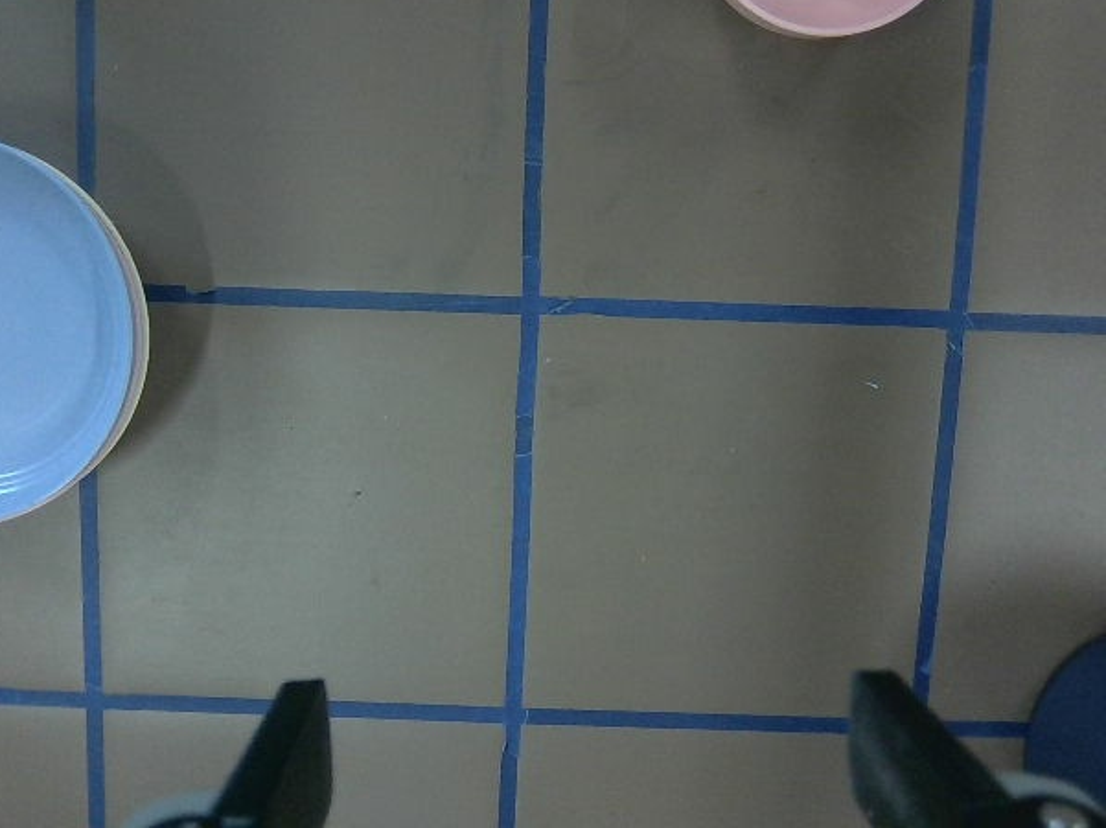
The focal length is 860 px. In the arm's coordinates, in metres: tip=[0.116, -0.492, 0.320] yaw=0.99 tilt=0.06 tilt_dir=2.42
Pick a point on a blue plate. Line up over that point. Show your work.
Blue plate: pixel (32, 326)
Spot straight below the gripper: (542, 464)
Error right in the image ~ -0.285 m
Error up in the image ~ 0.086 m
Image right, in the arm's axes = (cos(yaw), sin(yaw)) = (cos(0.99), sin(0.99)) = (0.549, 0.836)
Image up, in the arm's axes = (-sin(yaw), cos(yaw)) = (-0.836, 0.549)
Move = error right * image right + error up * image up = -0.285 * (0.549, 0.836) + 0.086 * (-0.836, 0.549) = (-0.228, -0.191) m
Goal = tip + move = (0.116, -0.492) + (-0.228, -0.191) = (-0.112, -0.683) m
Distance to move = sqrt((-0.228)**2 + (-0.191)**2) = 0.297 m
Lined up before the move (within 0.02 m)? 0.297 >= 0.02, so no
